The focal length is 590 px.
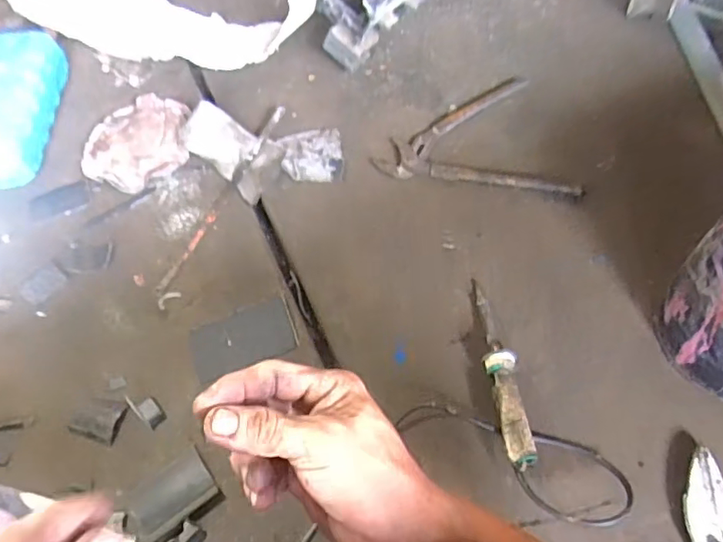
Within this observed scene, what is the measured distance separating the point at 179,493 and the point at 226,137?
1.449 feet

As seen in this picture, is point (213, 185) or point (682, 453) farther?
point (213, 185)

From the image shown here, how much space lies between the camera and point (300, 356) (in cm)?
63.8

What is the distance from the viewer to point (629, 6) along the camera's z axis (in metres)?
0.835

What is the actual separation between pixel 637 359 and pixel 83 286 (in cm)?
62.3

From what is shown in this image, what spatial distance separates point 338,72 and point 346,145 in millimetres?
131

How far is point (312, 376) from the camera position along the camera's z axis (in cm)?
31.8

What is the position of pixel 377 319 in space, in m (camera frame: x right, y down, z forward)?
(0.018, 0.054, 0.657)

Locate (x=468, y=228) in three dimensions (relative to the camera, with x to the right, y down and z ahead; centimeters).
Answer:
(12.7, -5.1, 70.1)

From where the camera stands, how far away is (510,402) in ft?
1.870

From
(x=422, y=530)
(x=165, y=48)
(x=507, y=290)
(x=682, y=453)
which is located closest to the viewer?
(x=422, y=530)

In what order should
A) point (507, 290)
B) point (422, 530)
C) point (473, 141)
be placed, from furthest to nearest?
point (473, 141) > point (507, 290) > point (422, 530)

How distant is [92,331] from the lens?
67.6cm

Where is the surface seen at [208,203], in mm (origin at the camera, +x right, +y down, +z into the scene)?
(-195, -86, 755)

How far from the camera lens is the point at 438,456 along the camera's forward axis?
0.589m

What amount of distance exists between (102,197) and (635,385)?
0.665 m

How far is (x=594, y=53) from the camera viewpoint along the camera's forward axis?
819mm

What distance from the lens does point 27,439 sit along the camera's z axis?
0.622 metres

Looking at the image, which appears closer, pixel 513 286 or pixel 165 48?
pixel 513 286

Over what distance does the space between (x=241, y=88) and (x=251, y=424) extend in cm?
66.1

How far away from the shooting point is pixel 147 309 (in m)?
0.688

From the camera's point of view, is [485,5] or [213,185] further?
[485,5]

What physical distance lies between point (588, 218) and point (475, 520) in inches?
19.16
